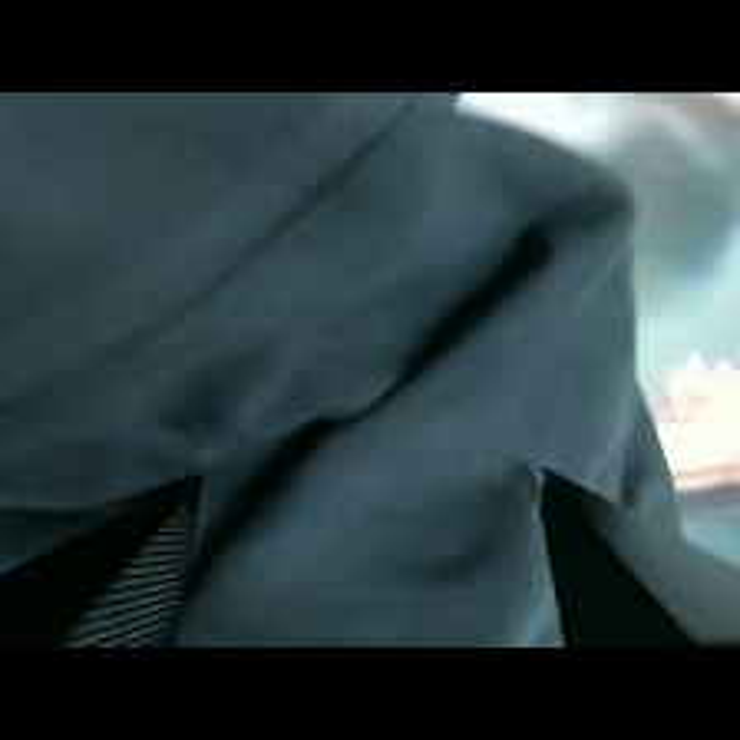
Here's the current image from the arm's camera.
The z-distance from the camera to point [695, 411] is 21 centimetres.
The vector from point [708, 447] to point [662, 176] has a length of 7 centimetres.
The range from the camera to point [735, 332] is 21 centimetres.
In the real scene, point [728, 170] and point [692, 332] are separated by 4 centimetres, point to point.
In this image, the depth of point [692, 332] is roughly 21 centimetres.
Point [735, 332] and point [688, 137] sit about 5 centimetres from each other.
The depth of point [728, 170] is 19 centimetres.
